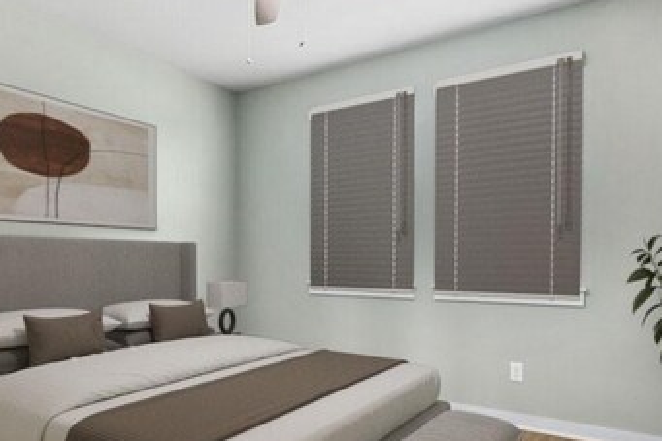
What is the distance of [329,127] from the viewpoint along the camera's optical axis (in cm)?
483

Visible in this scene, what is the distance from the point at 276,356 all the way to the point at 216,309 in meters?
1.37

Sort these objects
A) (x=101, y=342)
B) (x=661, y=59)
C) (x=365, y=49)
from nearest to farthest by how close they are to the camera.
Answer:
1. (x=101, y=342)
2. (x=661, y=59)
3. (x=365, y=49)

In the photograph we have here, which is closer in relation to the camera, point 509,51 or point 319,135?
point 509,51

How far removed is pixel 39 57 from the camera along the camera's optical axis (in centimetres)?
346

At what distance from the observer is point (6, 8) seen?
10.8ft

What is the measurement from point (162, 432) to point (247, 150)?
12.7 ft

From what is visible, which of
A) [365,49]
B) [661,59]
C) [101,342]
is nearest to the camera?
[101,342]

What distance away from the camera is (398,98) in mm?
4504

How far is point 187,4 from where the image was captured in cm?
352

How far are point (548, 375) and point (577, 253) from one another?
866mm

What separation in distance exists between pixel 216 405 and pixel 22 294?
1.83 metres

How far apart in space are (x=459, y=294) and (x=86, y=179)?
2932mm

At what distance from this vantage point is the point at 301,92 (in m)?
5.02

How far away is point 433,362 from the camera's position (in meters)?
4.24

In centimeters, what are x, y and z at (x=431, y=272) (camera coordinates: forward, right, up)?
(428, 76, -43)

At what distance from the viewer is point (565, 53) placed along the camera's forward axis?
12.9 ft

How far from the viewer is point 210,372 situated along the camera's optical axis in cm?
271

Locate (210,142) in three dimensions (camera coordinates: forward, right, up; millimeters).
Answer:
(5039, -1189, 737)

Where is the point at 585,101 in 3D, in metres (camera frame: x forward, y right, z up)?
(3.87, 1.62, 0.75)

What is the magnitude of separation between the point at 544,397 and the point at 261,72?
3.49 metres

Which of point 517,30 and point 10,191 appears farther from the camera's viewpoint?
point 517,30

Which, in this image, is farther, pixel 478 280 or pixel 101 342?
pixel 478 280
